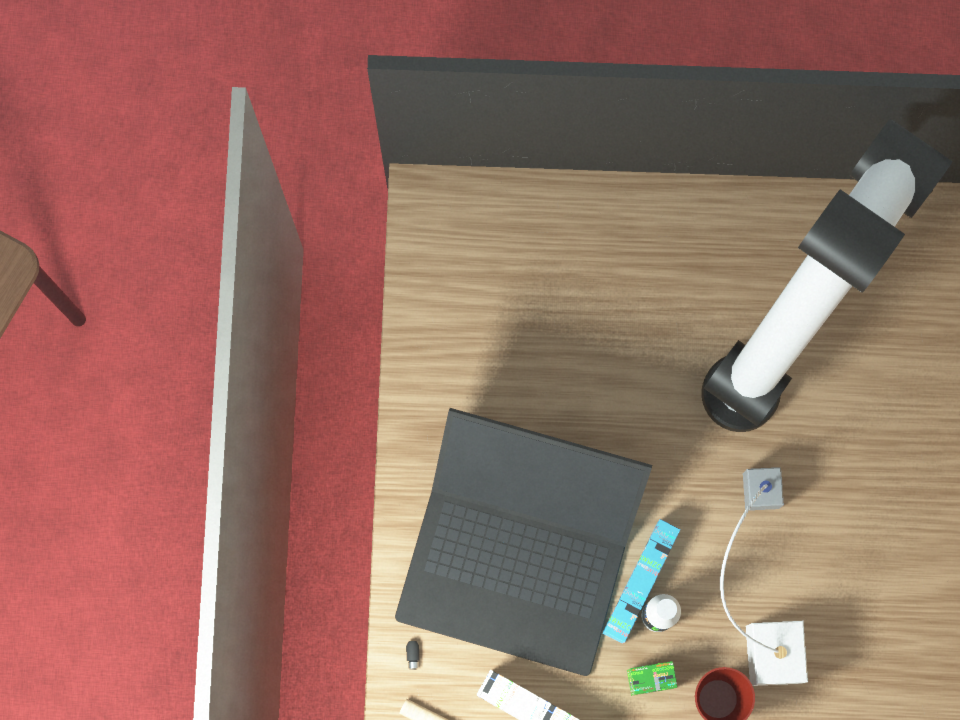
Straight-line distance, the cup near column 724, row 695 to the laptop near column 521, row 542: 39cm.
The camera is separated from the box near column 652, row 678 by 306cm.
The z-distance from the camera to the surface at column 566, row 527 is 316cm.
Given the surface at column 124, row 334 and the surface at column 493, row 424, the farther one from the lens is the surface at column 124, row 334.
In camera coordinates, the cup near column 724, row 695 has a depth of 312cm.
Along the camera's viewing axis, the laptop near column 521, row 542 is 316cm out.
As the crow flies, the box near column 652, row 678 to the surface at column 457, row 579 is 33cm.
